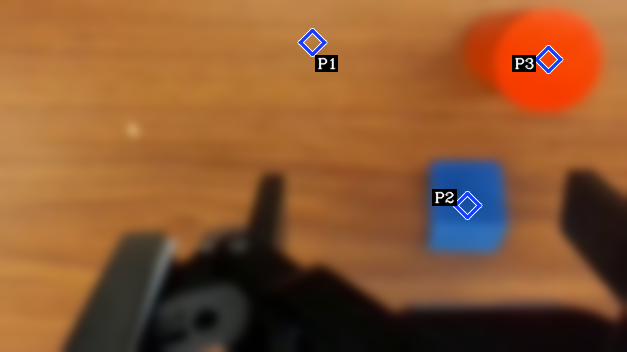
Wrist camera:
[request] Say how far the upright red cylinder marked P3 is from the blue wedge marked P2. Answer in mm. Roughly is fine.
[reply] 78 mm.
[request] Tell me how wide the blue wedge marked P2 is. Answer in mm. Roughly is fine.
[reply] 30 mm.
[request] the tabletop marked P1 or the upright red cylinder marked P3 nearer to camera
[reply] The upright red cylinder.
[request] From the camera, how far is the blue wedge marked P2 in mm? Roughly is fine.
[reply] 205 mm.
